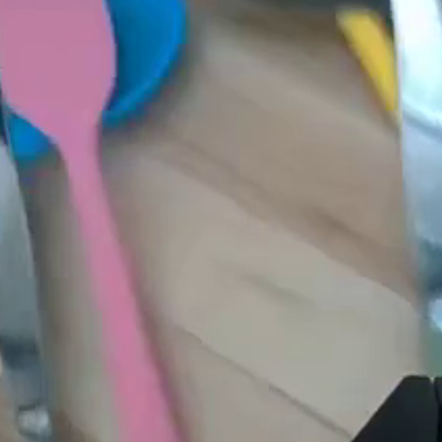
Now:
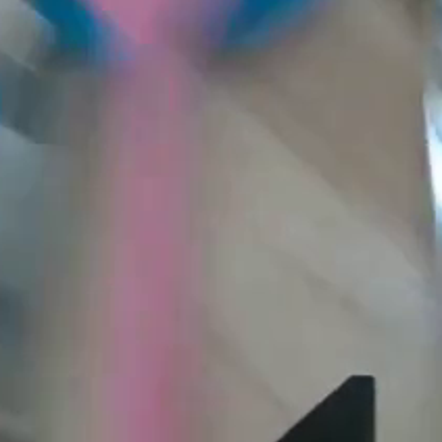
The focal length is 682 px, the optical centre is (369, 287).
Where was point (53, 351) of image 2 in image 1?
[76, 373]
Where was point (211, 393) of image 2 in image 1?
[190, 375]
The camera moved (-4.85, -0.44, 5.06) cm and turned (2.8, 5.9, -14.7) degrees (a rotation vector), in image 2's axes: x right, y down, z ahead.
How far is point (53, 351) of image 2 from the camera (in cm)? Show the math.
Same point in image 1: (76, 373)
Lens distortion: small
With the camera's turn undone = (76, 373) rotated by (-2.8, -5.9, 14.7) degrees = (-30, 321)
Disparity in x = -30 - 53 = -83 px
Pixels from centre = -30 - 369 = -399 px
Depth = (focal length * move right - pixels from centre * move ahead) / disparity = (682 * (-4.85) - (-399) * 5.06) / (-83) = (-3307.7 - (-2018.94)) / (-83) = -1288.76 / (-83) = 15.5 cm
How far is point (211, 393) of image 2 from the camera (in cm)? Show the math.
Same point in image 1: (190, 375)
Lens distortion: small
With the camera's turn undone = (190, 375) rotated by (-2.8, -5.9, 14.7) degrees = (90, 353)
Disparity in x = 90 - 211 = -121 px
Pixels from centre = 90 - 369 = -279 px
Depth = (focal length * move right - pixels from centre * move ahead) / disparity = (682 * (-4.85) - (-279) * 5.06) / (-121) = (-3307.7 - (-1411.74)) / (-121) = -1895.96 / (-121) = 15.7 cm
